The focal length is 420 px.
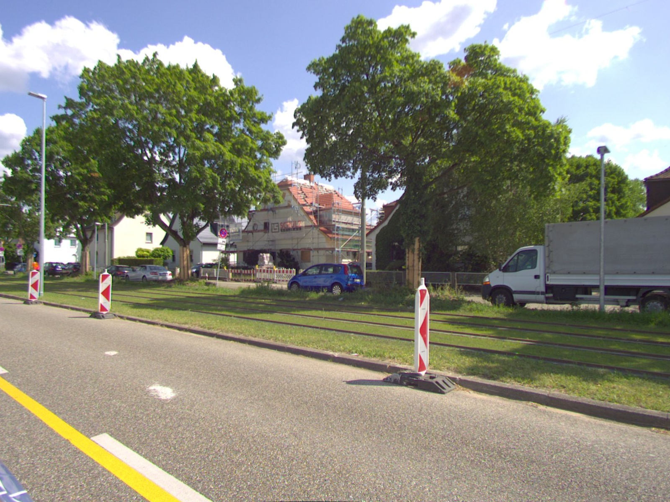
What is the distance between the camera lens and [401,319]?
1144 cm

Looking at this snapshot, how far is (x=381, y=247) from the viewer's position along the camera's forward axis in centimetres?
3342

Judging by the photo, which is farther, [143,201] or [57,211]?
[57,211]

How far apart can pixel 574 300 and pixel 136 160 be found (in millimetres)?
23417

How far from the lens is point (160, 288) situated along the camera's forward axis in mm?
24940

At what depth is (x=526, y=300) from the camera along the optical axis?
13968 millimetres

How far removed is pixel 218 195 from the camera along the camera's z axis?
2792 centimetres

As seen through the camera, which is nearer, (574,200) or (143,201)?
(574,200)

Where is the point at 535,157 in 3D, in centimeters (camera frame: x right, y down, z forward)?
(636, -287, 1357)

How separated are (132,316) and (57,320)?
6.00 feet

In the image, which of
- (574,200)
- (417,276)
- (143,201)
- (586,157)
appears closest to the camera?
(417,276)

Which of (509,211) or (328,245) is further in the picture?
(328,245)

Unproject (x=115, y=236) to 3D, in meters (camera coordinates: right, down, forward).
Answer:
(-31.81, -2.02, 59.01)

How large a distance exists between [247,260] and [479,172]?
27.6 metres

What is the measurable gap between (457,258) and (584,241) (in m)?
11.2

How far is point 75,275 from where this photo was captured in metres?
38.0

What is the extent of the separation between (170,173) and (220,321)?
24.7 m

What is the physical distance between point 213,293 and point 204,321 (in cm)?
1152

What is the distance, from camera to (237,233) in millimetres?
43402

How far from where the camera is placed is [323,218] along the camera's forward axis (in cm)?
3913

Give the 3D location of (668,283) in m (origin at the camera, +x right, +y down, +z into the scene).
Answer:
(8.98, 0.86, 11.71)

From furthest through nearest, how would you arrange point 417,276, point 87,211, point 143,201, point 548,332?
point 87,211 > point 143,201 > point 417,276 > point 548,332

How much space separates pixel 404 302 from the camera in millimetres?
14770
